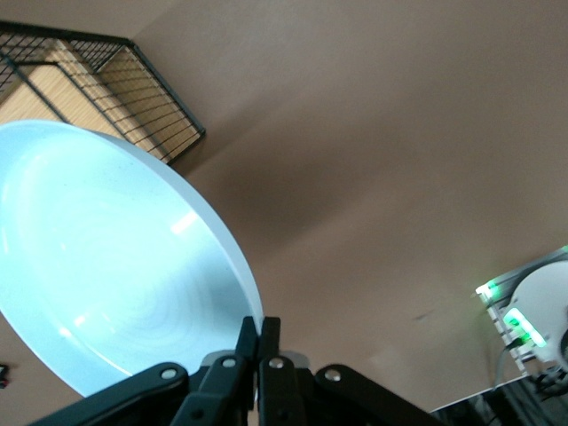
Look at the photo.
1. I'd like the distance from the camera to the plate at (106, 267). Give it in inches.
6.8 inches.
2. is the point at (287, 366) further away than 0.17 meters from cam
No.
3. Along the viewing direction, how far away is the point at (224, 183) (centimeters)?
53.7 centimeters.
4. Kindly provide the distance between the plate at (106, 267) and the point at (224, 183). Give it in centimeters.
37.2 centimeters.
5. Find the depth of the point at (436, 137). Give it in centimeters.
49.8 centimeters.
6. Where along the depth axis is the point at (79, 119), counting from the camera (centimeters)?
34.5 centimeters.
